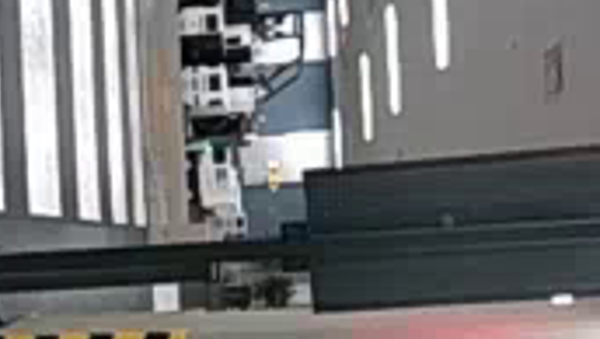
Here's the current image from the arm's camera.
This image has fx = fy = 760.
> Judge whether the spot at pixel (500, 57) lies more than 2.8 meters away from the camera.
Yes.
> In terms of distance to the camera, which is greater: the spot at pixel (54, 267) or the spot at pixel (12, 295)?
The spot at pixel (12, 295).
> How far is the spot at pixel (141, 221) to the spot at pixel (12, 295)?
3.46 meters.
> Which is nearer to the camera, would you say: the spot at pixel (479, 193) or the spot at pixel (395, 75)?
The spot at pixel (479, 193).
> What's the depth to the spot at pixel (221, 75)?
7.86 meters.
